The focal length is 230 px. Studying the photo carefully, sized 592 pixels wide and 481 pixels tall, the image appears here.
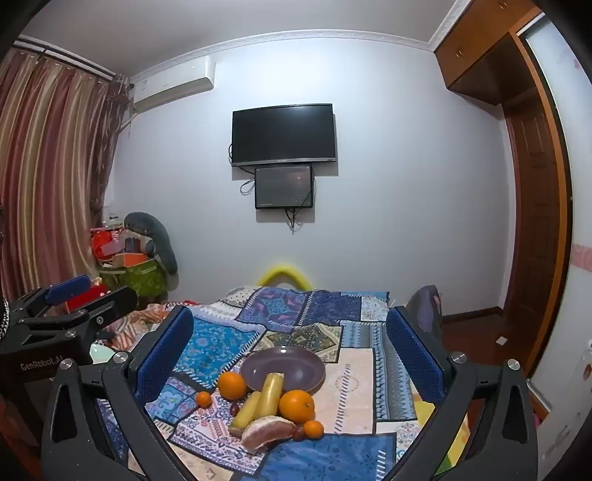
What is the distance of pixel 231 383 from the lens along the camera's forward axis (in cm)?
38.8

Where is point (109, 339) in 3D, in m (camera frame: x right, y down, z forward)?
(-0.853, 0.445, 0.768)

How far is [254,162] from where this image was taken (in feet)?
4.91

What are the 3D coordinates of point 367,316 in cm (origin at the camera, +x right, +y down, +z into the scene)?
(26.6, 24.0, 72.0)

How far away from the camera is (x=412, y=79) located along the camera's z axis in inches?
51.17

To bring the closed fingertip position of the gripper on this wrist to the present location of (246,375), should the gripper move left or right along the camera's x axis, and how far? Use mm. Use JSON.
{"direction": "left", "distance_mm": 98}

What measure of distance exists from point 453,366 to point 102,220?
2.38 meters

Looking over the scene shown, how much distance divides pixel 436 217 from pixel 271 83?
5.362 ft

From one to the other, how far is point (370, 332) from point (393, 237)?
1.06 m

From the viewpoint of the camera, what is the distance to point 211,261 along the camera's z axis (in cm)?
171.2

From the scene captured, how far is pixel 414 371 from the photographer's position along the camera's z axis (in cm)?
8.2

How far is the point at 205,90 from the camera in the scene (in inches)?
60.11

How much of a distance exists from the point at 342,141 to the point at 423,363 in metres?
1.63

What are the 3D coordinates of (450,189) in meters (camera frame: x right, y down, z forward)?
(1.250, -0.433, 1.412)

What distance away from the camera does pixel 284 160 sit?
4.836 feet

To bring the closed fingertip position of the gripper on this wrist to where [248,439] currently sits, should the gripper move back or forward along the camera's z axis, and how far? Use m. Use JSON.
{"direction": "forward", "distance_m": 0.113}

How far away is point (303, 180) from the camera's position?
4.831 feet

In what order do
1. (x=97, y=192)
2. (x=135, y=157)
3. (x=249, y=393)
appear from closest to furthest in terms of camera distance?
(x=249, y=393) < (x=97, y=192) < (x=135, y=157)

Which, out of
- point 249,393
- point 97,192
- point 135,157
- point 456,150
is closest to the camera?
point 249,393

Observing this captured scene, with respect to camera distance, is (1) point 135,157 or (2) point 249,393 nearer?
(2) point 249,393

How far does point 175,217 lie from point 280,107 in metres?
1.18

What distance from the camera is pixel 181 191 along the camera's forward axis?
1.66m

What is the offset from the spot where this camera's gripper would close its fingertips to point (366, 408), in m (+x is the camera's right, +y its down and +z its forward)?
(0.152, 0.286, 0.221)

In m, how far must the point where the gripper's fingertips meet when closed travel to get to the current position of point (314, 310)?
0.71

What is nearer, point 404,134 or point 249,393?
point 249,393

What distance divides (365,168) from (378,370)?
136.1cm
